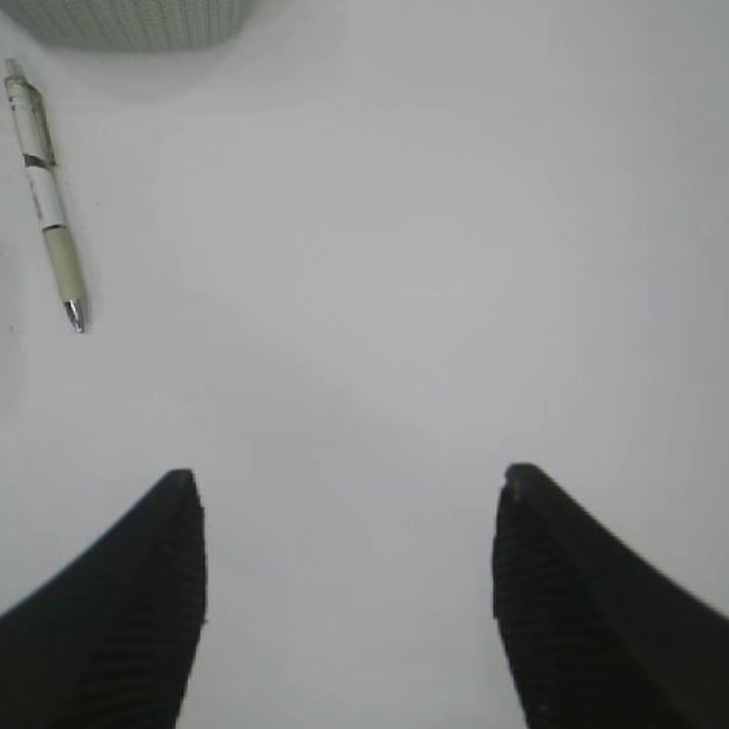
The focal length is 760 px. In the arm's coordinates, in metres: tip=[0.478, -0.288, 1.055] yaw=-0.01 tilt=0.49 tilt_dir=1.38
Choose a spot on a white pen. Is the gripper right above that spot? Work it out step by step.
White pen: pixel (23, 96)
Going straight down, the gripper lands at: (288, 409)
Error right in the image: about -0.136 m
Error up in the image: about 0.164 m
Image right, in the arm's axes = (cos(yaw), sin(yaw)) = (cos(-0.01), sin(-0.01)) = (1.000, -0.010)
Image up, in the arm's axes = (-sin(yaw), cos(yaw)) = (0.010, 1.000)
Move = error right * image right + error up * image up = -0.136 * (1.000, -0.010) + 0.164 * (0.010, 1.000) = (-0.134, 0.165) m
Target = tip + move = (0.478, -0.288) + (-0.134, 0.165) = (0.344, -0.123) m
Length of the move = sqrt((-0.134)^2 + 0.165^2) = 0.213 m
Lined up (within 0.02 m)? 0.213 >= 0.02, so no
